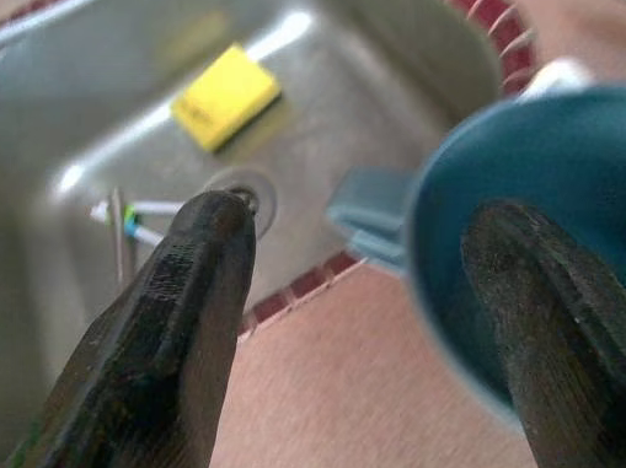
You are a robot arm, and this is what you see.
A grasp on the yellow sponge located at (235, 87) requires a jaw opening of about 92 mm.
